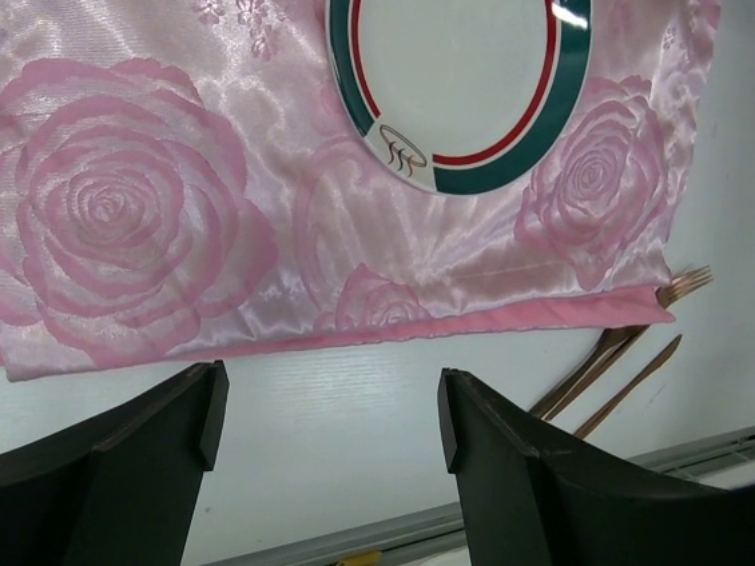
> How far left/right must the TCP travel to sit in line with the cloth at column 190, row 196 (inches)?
About 3.3in left.
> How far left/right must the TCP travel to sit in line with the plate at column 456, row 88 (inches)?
About 2.9in right.
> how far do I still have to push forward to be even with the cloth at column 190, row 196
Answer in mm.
157mm.
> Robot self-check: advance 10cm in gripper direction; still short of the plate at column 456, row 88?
Yes.
